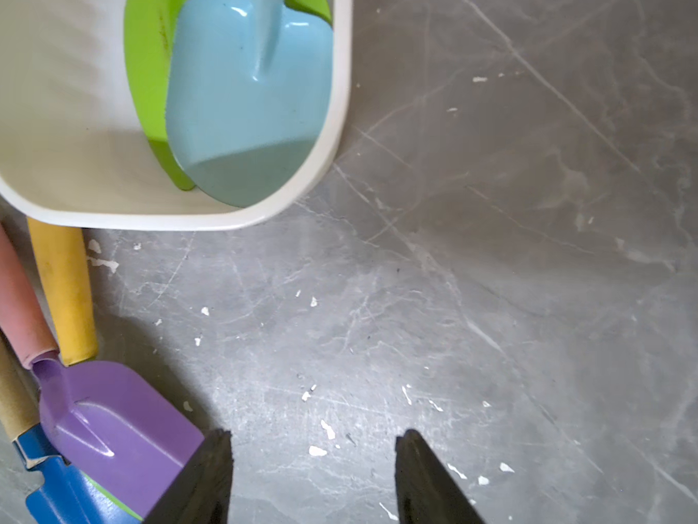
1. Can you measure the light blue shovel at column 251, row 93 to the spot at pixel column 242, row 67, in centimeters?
1.2 cm
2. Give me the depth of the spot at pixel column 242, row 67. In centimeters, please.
16.0 cm
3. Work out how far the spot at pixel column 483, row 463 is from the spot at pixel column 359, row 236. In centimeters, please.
12.5 cm
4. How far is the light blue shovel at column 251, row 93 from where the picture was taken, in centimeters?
16.2 cm
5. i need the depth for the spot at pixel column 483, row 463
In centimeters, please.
19.2 cm
